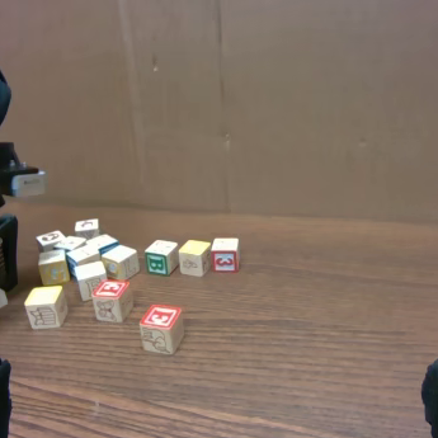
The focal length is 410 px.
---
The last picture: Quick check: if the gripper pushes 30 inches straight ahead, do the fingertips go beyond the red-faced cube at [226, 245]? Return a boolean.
True

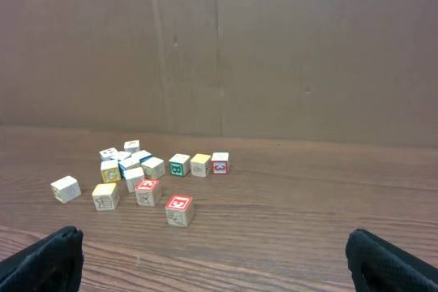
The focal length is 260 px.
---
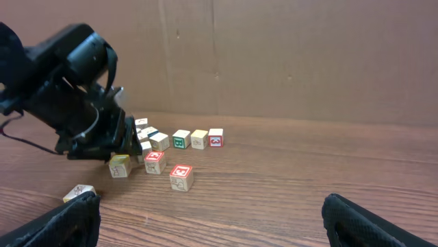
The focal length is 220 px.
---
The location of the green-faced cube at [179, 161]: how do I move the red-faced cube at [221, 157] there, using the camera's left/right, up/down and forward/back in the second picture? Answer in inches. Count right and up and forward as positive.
(-3.0, -0.3, -0.2)

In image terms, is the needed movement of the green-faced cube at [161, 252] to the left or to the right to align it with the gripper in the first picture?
right

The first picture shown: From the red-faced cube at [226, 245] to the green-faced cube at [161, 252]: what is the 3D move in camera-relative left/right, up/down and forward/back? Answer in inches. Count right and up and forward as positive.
(-3.0, -0.3, -0.2)

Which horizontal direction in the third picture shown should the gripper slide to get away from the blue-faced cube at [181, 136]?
right

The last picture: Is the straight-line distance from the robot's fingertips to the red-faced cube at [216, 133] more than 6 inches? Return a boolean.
True

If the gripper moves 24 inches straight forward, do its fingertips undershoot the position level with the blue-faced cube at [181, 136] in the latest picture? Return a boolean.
False

